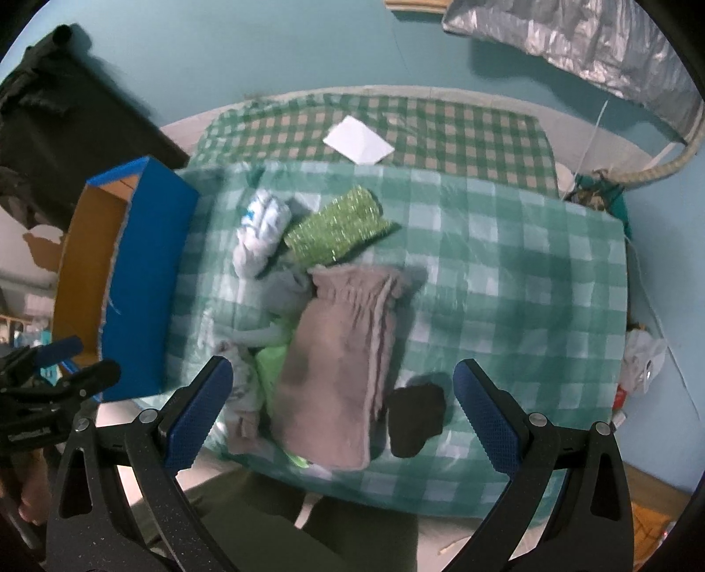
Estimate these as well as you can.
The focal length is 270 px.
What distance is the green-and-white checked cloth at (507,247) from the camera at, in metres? approx. 0.257 metres
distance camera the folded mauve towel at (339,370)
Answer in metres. approx. 0.216 metres
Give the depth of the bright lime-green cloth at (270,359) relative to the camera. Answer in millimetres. approx. 263 millimetres
